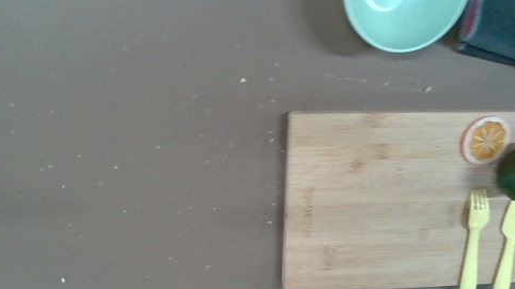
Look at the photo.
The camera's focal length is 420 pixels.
**Question:** Should the orange slice at (486,140) be slid right or left to be centred horizontally, assuming the camera doesn't move?
[1] left
[2] right
**Answer:** [1]

**Question:** I'm curious, is the orange slice at (486,140) wider than 0.03 m?
[1] Yes
[2] No
**Answer:** [1]

**Question:** in this photo, which way does the cutting board at (381,183) have to slide to end up at the orange slice at (486,140): right or left?
[1] left
[2] right
**Answer:** [2]

